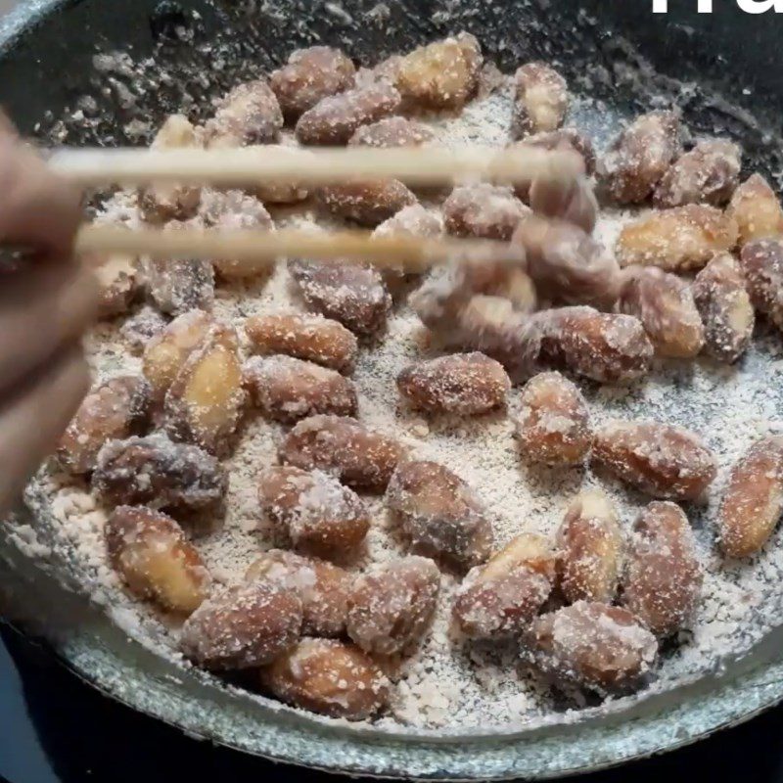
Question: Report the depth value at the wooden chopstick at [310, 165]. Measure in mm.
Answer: About 300 mm from the camera.

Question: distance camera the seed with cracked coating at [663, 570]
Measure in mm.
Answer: It's about 317 mm away.

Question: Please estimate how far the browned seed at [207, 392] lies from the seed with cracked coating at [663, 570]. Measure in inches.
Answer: Somewhere around 3.9 in.

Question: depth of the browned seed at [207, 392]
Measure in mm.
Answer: 337 mm from the camera.

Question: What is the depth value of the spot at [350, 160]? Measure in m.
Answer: It's roughly 0.303 m from the lens.

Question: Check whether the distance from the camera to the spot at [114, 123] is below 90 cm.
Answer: Yes.

